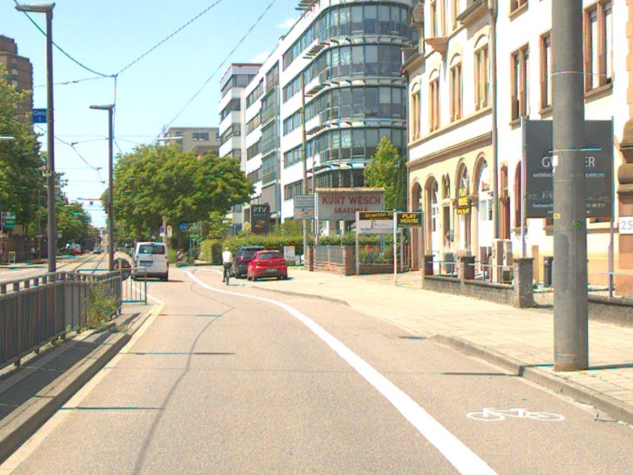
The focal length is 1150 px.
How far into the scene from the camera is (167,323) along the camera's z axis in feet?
75.0

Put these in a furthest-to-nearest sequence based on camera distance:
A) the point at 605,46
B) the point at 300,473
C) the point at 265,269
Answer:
the point at 265,269
the point at 605,46
the point at 300,473

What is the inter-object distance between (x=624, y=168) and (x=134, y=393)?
18071 mm

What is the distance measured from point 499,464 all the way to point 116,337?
10317 mm

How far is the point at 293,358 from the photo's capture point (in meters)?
15.9

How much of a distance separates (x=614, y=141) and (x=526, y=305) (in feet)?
15.3

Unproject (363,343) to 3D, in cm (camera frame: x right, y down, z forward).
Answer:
(75, 162, 1846)

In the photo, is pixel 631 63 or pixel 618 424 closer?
pixel 618 424

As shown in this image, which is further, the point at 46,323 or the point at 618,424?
the point at 46,323

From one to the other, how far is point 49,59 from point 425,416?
8.51 m

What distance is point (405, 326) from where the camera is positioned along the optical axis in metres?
22.7

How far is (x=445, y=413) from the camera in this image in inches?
421

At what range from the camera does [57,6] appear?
16569mm

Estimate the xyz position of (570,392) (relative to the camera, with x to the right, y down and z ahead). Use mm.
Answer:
(2707, 1579, 12445)

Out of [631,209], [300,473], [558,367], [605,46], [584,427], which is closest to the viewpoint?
[300,473]

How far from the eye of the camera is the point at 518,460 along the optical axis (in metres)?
8.42

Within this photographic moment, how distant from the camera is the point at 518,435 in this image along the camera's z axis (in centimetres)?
955

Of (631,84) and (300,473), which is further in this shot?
(631,84)

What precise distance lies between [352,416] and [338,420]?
290mm

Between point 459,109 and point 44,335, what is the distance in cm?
3269

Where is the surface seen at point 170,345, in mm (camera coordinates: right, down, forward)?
(-2265, 1606, 17822)

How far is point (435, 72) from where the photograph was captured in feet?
161

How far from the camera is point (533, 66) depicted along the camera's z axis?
1393 inches
